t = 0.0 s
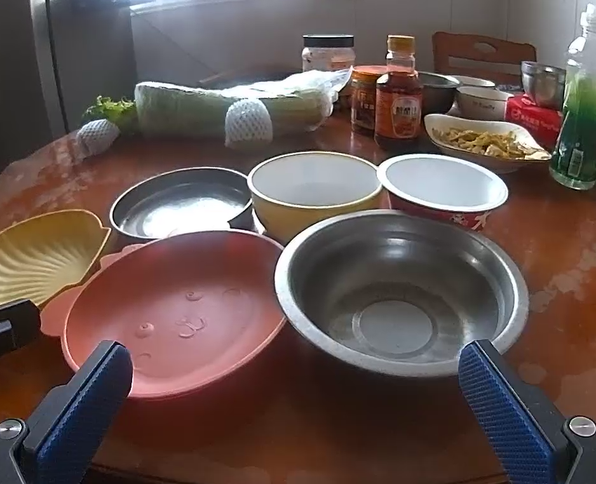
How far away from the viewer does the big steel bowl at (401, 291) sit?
262 millimeters.

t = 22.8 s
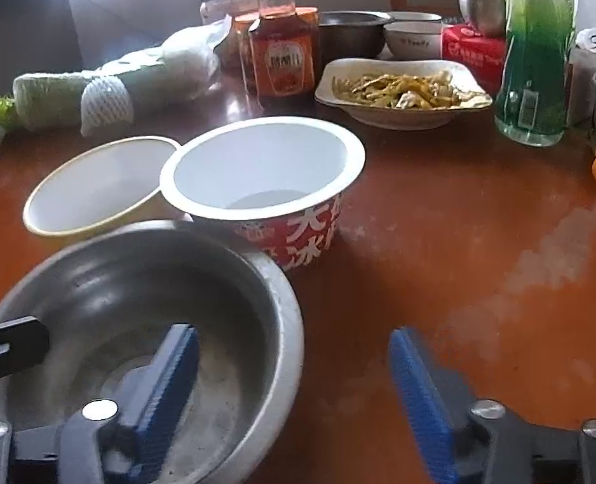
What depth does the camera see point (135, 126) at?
413 millimeters.

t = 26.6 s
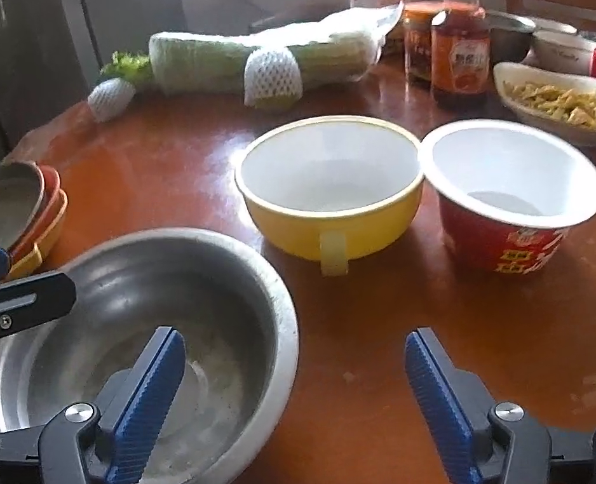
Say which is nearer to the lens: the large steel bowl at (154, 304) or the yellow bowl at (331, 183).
The large steel bowl.

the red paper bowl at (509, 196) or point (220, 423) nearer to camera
Point (220, 423).

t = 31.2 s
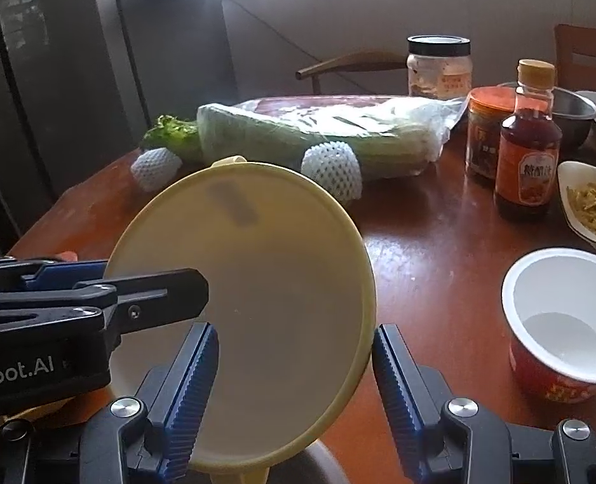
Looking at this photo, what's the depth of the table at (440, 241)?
338 millimeters.

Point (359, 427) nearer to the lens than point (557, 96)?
Yep.

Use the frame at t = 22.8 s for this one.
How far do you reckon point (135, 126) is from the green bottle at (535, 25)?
420 millimeters.

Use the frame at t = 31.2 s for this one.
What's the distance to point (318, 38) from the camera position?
1274 millimeters.

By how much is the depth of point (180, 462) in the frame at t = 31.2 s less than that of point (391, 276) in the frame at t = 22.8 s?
130 millimeters.

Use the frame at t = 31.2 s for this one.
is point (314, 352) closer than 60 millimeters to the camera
Nope.

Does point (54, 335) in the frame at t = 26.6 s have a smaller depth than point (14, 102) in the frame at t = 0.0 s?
Yep.

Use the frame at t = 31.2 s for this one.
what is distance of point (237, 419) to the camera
125 millimeters.

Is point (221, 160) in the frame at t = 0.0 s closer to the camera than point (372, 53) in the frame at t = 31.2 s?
Yep.

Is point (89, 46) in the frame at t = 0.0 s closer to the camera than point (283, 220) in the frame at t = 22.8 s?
Nope.

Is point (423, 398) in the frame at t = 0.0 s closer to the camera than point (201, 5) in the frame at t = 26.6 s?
Yep.

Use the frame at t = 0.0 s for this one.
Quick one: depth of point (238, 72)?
1372 millimeters.

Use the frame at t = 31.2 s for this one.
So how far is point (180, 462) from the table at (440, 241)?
310 millimeters.

